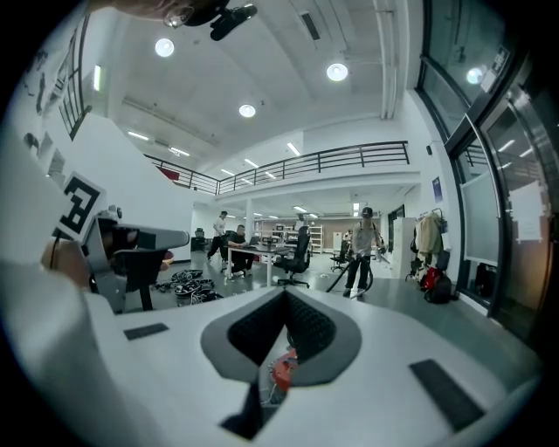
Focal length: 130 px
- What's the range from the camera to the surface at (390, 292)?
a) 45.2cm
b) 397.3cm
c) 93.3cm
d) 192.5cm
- d)
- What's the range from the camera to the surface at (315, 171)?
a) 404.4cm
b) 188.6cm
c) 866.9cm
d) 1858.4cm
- a)
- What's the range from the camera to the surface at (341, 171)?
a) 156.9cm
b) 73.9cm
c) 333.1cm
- c)
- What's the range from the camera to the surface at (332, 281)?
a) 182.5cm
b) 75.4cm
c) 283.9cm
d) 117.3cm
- c)
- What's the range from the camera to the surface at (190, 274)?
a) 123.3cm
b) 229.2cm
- b)
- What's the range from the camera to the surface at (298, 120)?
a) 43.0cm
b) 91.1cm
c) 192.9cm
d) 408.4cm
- d)
